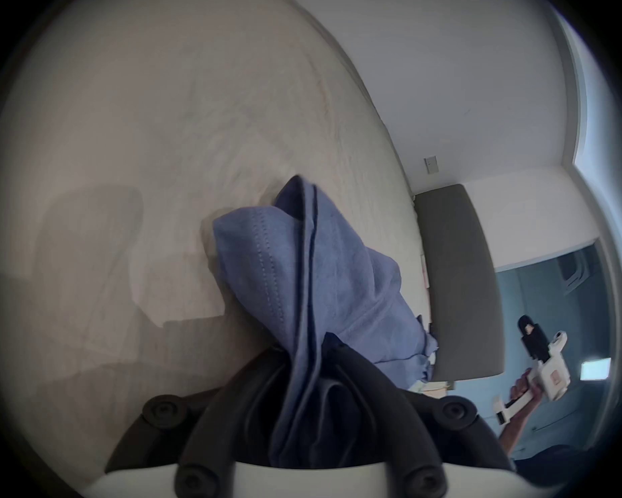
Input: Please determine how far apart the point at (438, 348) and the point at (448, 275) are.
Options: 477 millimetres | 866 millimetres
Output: 477 millimetres
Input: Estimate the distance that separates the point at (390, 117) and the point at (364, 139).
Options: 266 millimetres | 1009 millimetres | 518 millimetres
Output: 1009 millimetres
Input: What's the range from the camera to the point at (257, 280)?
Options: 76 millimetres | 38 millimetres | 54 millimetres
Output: 76 millimetres
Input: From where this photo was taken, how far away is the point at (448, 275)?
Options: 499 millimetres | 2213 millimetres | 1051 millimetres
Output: 1051 millimetres
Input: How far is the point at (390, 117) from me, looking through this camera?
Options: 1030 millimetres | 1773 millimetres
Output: 1030 millimetres
